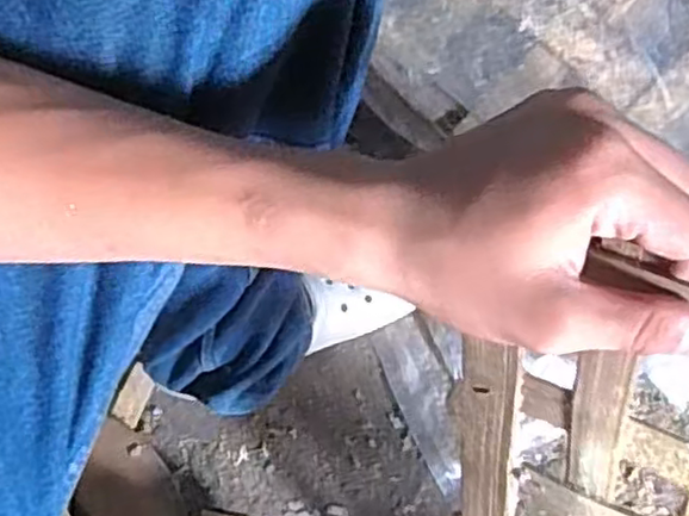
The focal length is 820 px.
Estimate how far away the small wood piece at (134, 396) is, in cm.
74.7
